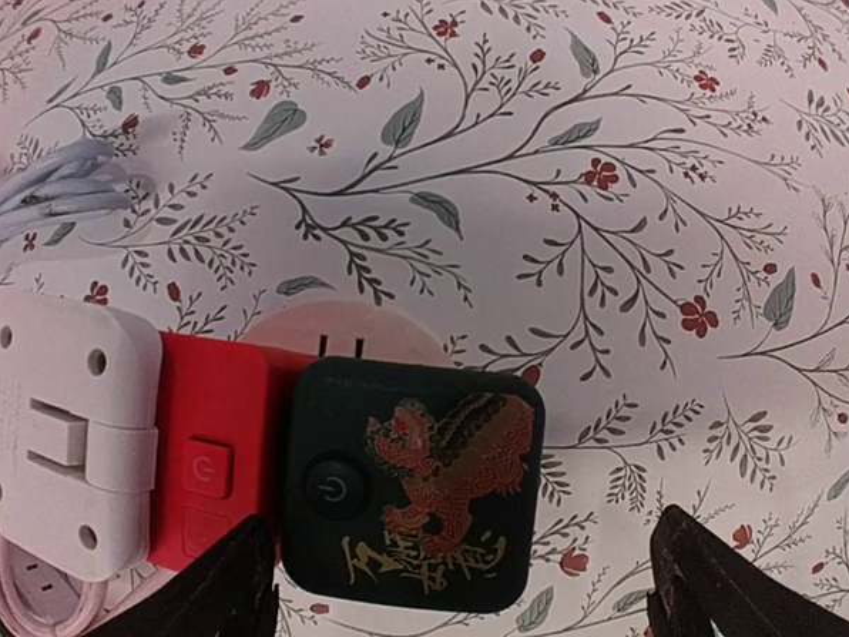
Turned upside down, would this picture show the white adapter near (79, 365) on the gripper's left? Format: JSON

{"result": "no"}

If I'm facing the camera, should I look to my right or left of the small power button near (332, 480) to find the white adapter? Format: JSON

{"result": "right"}

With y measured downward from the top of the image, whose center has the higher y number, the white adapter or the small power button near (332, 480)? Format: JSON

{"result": "the small power button"}

